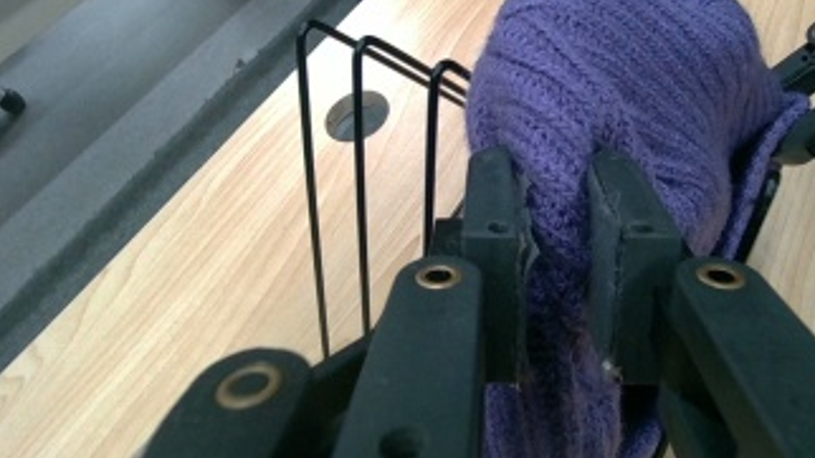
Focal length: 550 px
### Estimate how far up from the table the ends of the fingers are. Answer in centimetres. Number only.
19.3

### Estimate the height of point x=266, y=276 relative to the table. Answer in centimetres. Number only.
0.0

